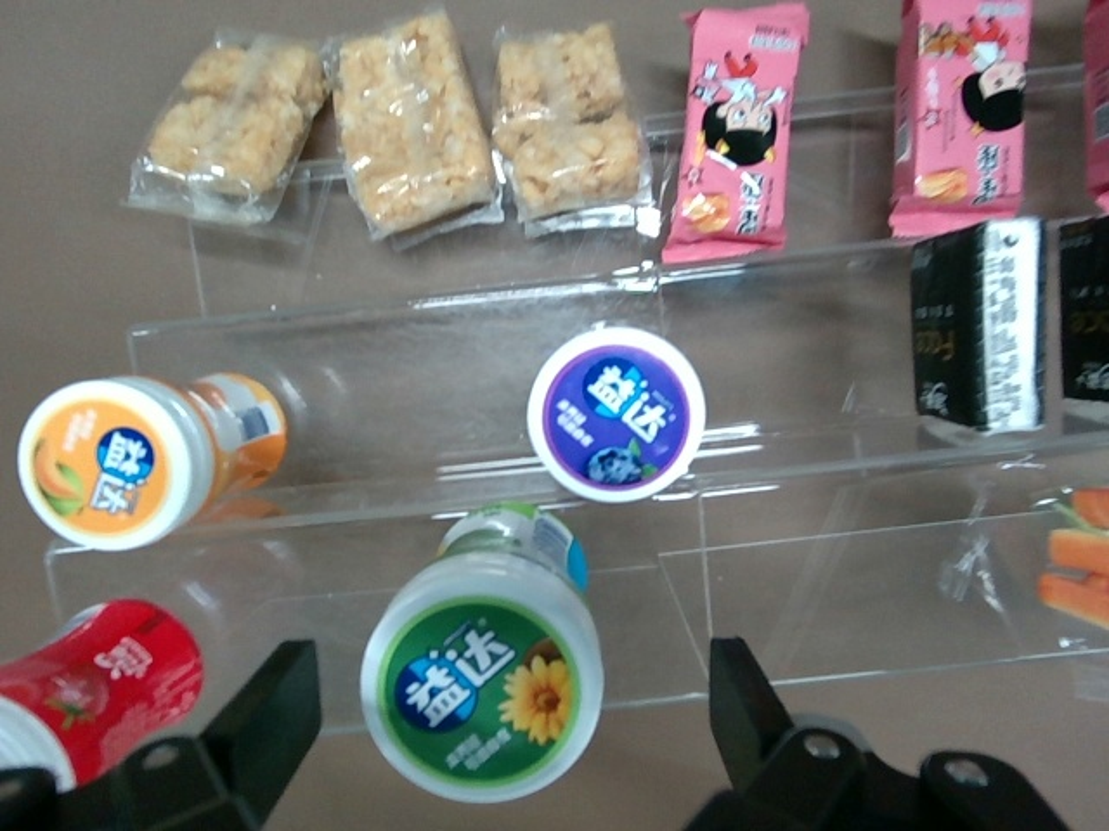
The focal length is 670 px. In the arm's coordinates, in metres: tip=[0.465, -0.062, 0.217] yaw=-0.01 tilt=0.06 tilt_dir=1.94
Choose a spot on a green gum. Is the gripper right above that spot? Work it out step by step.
Green gum: at (482, 674)
Spot straight below the gripper: (520, 645)
Gap right in the picture ~ -0.008 m
Gap up in the picture ~ -0.003 m
Picture right, in the arm's axes = (cos(yaw), sin(yaw)) = (cos(-0.01), sin(-0.01)) = (1.000, -0.010)
Picture up, in the arm's axes = (-sin(yaw), cos(yaw)) = (0.010, 1.000)
Move = gap right * picture right + gap up * picture up = -0.008 * (1.000, -0.010) + (-0.003) * (0.010, 1.000) = (-0.008, -0.003) m
Target = tip + move = (0.465, -0.062) + (-0.008, -0.003) = (0.457, -0.065) m
Length of the move = sqrt((-0.008)**2 + (-0.003)**2) = 0.009 m
Lined up (within 0.02 m)? 0.009 < 0.02, so yes
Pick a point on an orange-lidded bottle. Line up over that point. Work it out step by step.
Orange-lidded bottle: at (130, 461)
Spot straight below the gripper: (520, 645)
Gap right in the picture ~ -0.126 m
Gap up in the picture ~ 0.038 m
Picture right, in the arm's axes = (cos(yaw), sin(yaw)) = (cos(-0.01), sin(-0.01)) = (1.000, -0.010)
Picture up, in the arm's axes = (-sin(yaw), cos(yaw)) = (0.010, 1.000)
Move = gap right * picture right + gap up * picture up = -0.126 * (1.000, -0.010) + 0.038 * (0.010, 1.000) = (-0.126, 0.039) m
Target = tip + move = (0.465, -0.062) + (-0.126, 0.039) = (0.339, -0.023) m
Length of the move = sqrt((-0.126)**2 + 0.039**2) = 0.132 m
Lined up before moving (within 0.02 m)? 0.132 >= 0.02, so no
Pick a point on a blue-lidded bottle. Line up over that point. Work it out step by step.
Blue-lidded bottle: at (616, 416)
Spot straight below the gripper: (520, 645)
Gap right in the picture ~ 0.026 m
Gap up in the picture ~ 0.049 m
Picture right, in the arm's axes = (cos(yaw), sin(yaw)) = (cos(-0.01), sin(-0.01)) = (1.000, -0.010)
Picture up, in the arm's axes = (-sin(yaw), cos(yaw)) = (0.010, 1.000)
Move = gap right * picture right + gap up * picture up = 0.026 * (1.000, -0.010) + 0.049 * (0.010, 1.000) = (0.026, 0.049) m
Target = tip + move = (0.465, -0.062) + (0.026, 0.049) = (0.491, -0.013) m
Length of the move = sqrt(0.026**2 + 0.049**2) = 0.055 m
Lined up before moving (within 0.02 m)? 0.055 >= 0.02, so no
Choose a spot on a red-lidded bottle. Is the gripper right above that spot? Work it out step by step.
Red-lidded bottle: at (87, 684)
Spot straight below the gripper: (520, 645)
Gap right in the picture ~ -0.127 m
Gap up in the picture ~ -0.023 m
Picture right, in the arm's axes = (cos(yaw), sin(yaw)) = (cos(-0.01), sin(-0.01)) = (1.000, -0.010)
Picture up, in the arm's axes = (-sin(yaw), cos(yaw)) = (0.010, 1.000)
Move = gap right * picture right + gap up * picture up = -0.127 * (1.000, -0.010) + (-0.023) * (0.010, 1.000) = (-0.127, -0.022) m
Target = tip + move = (0.465, -0.062) + (-0.127, -0.022) = (0.338, -0.084) m
Length of the move = sqrt((-0.127)**2 + (-0.022)**2) = 0.129 m
Lined up (within 0.02 m)? 0.129 >= 0.02, so no
